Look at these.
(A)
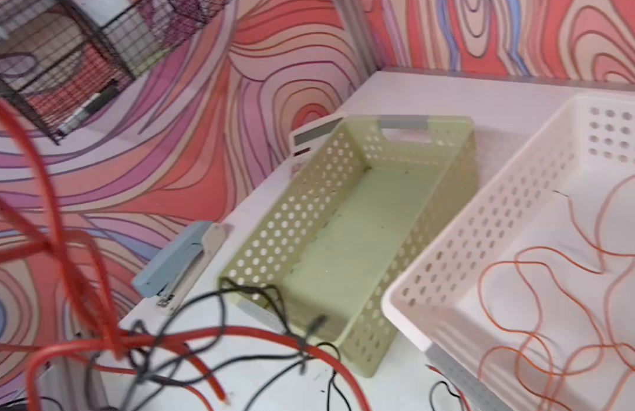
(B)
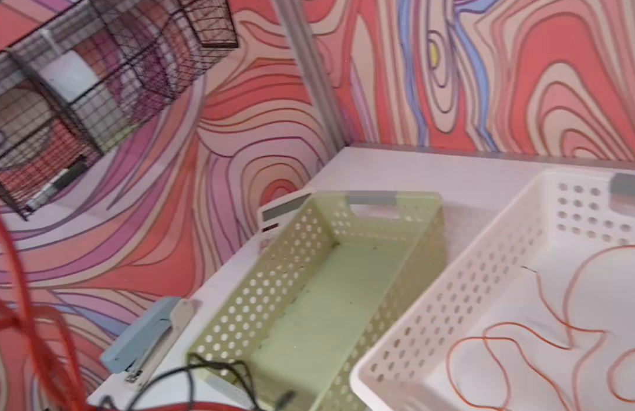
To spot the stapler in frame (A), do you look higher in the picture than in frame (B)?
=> yes
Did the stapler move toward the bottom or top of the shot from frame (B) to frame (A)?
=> top
